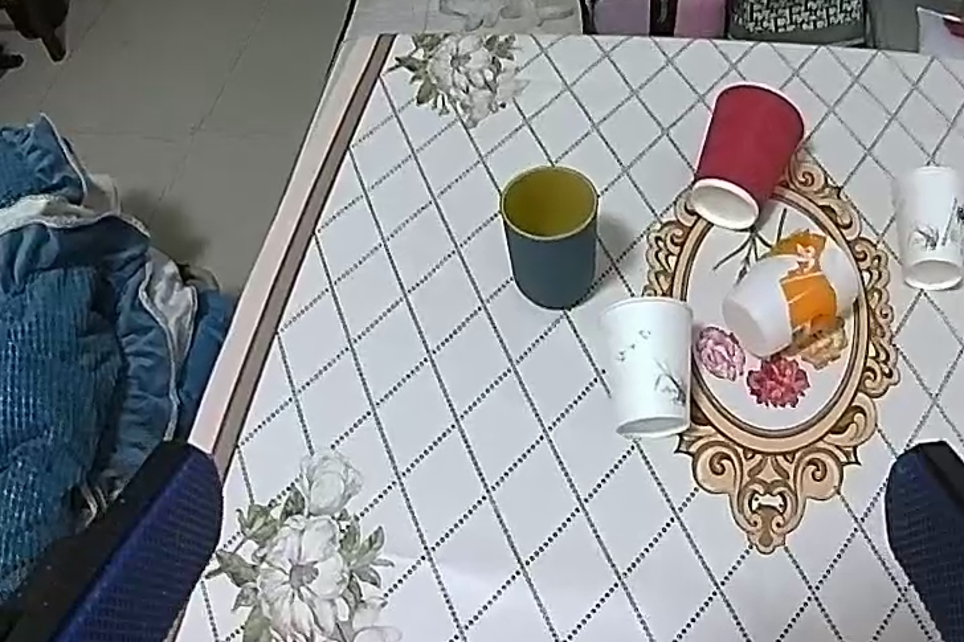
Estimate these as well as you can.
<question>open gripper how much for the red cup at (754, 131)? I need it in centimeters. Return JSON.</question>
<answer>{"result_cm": 7.8}</answer>
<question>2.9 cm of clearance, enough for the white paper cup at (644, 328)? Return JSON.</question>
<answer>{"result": false}</answer>
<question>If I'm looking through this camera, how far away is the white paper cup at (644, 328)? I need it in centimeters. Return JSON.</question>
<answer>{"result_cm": 57.6}</answer>
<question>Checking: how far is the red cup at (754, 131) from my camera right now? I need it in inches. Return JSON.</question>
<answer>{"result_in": 27.0}</answer>
